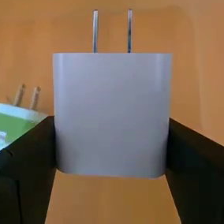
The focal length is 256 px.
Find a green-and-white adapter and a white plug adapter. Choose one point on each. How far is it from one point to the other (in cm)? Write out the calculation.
Green-and-white adapter: pixel (8, 129), depth ≈ 15.9 cm
White plug adapter: pixel (110, 109), depth ≈ 8.4 cm
Offset across the image ≈ 6.1 cm
Depth offset = 15.9 - 8.4 = 7.5 cm
Total distance = √(offset across the image² + depth offset²) = √(6.1² + 7.5²) = 9.7 cm
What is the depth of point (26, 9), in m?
0.202
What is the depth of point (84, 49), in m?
0.197
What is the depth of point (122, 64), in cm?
8.4
